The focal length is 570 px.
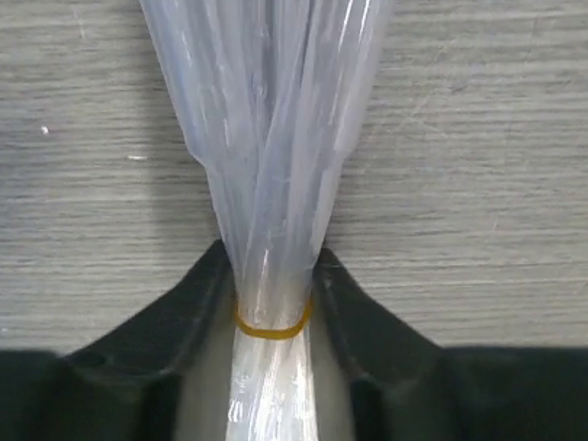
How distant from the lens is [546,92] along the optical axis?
127 mm

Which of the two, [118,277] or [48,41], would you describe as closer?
[48,41]

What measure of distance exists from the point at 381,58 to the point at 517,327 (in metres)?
0.094

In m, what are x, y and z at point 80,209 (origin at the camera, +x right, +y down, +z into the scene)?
(-0.054, -0.003, 0.143)

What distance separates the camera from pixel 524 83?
0.413ft

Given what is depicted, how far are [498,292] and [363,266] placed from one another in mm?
40

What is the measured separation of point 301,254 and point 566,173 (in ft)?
0.227

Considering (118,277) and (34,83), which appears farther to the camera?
(118,277)

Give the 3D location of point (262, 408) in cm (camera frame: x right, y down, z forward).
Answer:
(-0.8, 4.8, 14.7)

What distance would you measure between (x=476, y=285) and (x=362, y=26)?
8.3 cm

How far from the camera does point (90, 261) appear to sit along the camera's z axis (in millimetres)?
153

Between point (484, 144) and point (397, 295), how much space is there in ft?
0.164

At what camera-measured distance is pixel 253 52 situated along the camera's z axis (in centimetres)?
10.8

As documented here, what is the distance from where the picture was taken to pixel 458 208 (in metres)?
0.145

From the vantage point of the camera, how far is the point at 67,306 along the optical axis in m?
0.162

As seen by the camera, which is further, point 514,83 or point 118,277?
point 118,277

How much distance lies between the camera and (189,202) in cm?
14.2

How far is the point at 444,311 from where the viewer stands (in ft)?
0.542

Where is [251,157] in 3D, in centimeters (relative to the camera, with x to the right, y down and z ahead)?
(-0.9, -1.3, 11.6)

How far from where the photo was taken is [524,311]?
0.544 feet

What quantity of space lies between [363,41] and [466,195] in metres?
0.051
